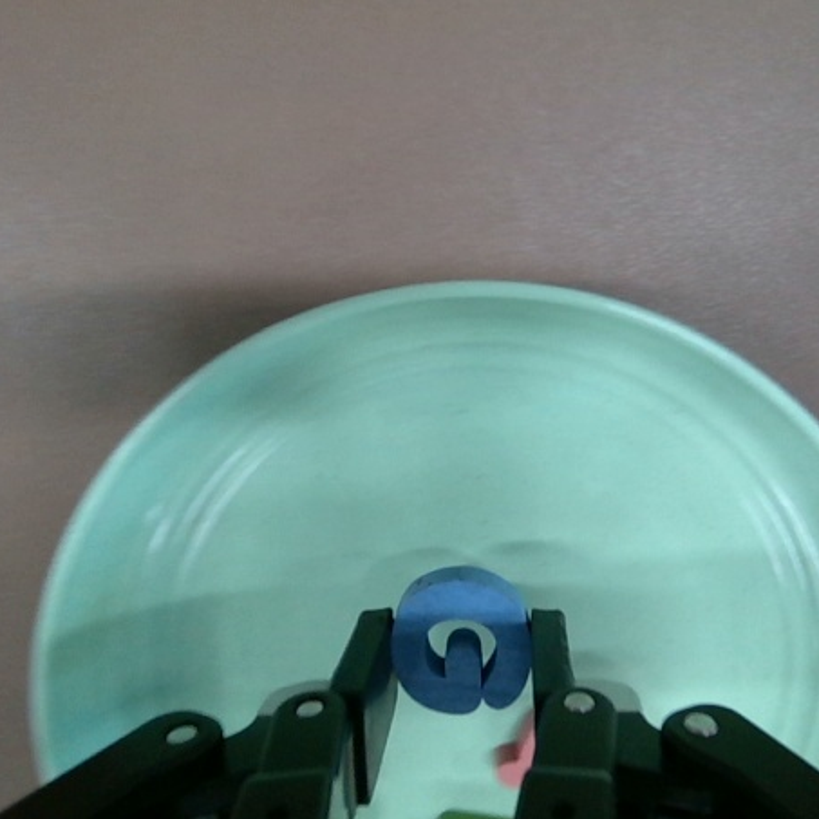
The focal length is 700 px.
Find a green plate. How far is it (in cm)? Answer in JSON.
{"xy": [704, 481], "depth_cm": 16.9}
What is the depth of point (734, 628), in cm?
17.6
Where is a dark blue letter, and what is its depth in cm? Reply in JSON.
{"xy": [460, 660], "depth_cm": 15.2}
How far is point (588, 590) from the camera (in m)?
0.176
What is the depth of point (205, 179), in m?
0.162
